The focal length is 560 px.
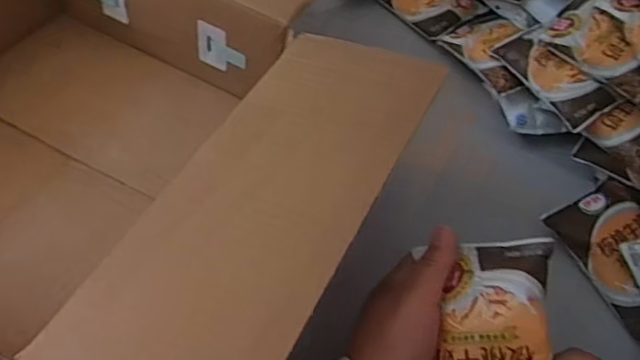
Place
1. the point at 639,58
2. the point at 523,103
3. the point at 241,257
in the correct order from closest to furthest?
the point at 241,257 < the point at 639,58 < the point at 523,103

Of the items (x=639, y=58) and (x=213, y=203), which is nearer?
(x=213, y=203)

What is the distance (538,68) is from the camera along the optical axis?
1.721ft

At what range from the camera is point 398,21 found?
65.6 cm

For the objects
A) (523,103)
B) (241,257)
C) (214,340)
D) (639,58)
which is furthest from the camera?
(523,103)

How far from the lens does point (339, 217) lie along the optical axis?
347mm

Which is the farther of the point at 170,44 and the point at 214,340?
the point at 170,44

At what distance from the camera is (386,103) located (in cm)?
39.1

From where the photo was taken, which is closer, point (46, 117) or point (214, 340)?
point (214, 340)

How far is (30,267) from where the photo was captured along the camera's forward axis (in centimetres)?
48.0

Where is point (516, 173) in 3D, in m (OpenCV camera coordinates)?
(0.190, -0.006, 0.526)

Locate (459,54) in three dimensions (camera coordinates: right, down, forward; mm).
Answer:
(152, -137, 596)

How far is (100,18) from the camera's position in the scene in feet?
1.937

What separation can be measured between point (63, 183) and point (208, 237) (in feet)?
0.717

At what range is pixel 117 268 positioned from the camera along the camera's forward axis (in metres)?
0.361

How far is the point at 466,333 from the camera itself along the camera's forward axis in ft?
1.148

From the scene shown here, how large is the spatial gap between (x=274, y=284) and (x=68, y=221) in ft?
0.819

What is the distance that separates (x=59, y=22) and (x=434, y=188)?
1.384ft

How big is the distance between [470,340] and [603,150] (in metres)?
0.256

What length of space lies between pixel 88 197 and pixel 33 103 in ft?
0.385

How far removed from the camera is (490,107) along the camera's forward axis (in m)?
0.576

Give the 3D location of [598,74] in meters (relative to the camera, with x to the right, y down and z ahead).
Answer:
(0.254, -0.096, 0.486)

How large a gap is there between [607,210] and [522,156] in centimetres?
9.4
